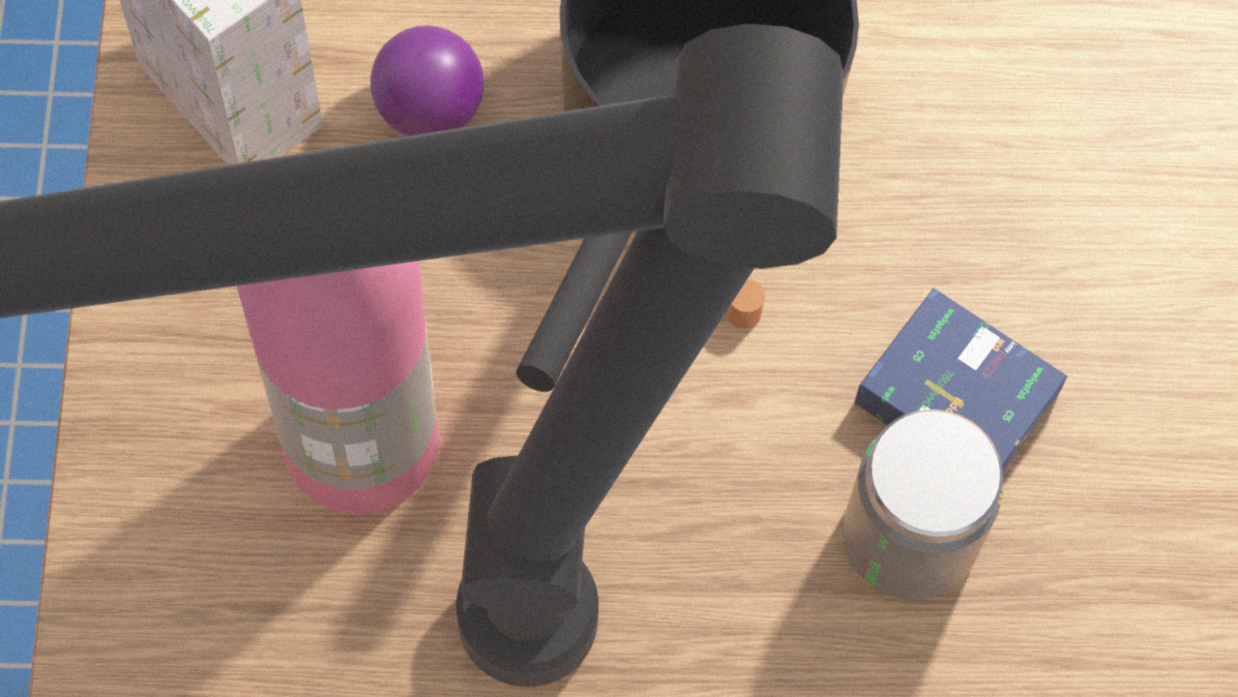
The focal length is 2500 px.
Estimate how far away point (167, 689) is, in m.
1.35
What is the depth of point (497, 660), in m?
1.33
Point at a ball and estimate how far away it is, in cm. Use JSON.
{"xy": [427, 80], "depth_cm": 143.1}
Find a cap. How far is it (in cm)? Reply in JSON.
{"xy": [747, 306], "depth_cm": 142.2}
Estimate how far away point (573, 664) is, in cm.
134.4
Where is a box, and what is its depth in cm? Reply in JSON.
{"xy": [961, 375], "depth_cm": 140.3}
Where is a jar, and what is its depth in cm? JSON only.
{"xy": [923, 504], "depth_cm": 129.1}
